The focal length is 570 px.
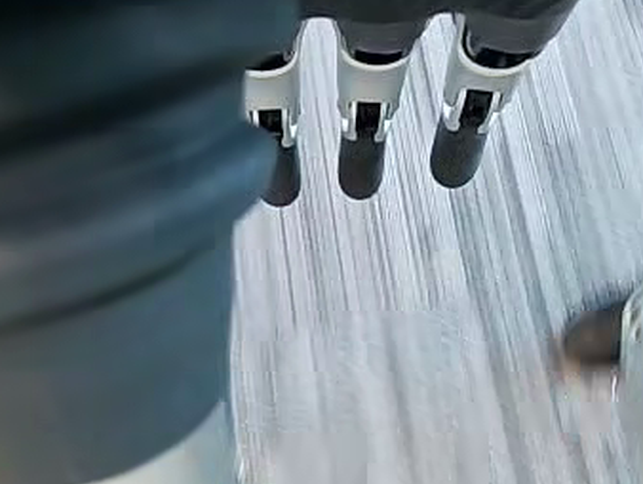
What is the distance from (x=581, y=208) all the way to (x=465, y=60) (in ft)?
1.514

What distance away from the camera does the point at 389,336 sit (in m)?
0.567

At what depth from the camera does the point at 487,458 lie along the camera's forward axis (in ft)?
1.725

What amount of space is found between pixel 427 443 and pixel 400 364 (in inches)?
2.97

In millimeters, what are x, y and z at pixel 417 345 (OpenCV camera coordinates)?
(93, 101, 558)

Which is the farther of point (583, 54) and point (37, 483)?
point (583, 54)

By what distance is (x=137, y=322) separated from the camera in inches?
2.37

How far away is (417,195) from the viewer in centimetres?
58.2

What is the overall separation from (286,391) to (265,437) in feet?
0.166

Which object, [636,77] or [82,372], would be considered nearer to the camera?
[82,372]

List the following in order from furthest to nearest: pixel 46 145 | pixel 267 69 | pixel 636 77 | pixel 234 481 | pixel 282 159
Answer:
1. pixel 636 77
2. pixel 282 159
3. pixel 267 69
4. pixel 234 481
5. pixel 46 145

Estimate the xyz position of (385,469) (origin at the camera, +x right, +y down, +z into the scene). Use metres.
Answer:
(0.061, 0.218, 0.548)

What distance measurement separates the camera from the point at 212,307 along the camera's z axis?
68 mm

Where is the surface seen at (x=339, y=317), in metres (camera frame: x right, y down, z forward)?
(0.019, 0.077, 0.584)

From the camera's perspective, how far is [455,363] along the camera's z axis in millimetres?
547

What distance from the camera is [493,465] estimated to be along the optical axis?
1.718 ft

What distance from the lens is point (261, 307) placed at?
23.97 inches

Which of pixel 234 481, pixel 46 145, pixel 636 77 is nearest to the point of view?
pixel 46 145

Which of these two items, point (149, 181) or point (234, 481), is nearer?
point (149, 181)

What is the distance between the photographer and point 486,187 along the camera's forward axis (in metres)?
0.565

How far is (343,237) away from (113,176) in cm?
54.4

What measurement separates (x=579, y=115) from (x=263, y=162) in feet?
1.837

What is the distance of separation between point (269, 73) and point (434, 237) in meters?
0.464
